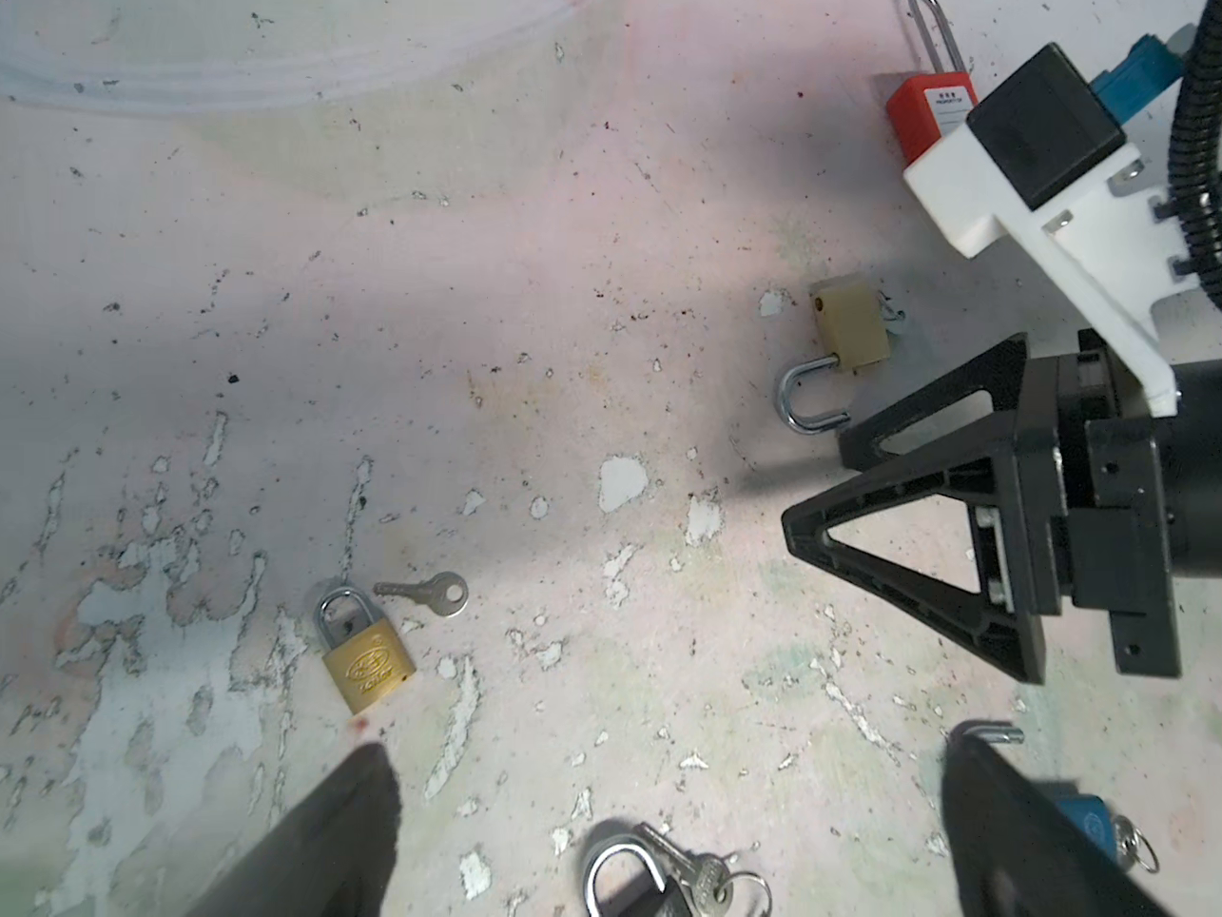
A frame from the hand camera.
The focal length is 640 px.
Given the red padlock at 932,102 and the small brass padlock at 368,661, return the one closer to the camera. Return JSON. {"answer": "small brass padlock"}
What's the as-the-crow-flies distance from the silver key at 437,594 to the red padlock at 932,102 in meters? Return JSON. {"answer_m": 0.300}
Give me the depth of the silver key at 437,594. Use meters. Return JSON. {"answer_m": 0.217}
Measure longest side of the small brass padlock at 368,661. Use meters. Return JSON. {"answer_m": 0.036}
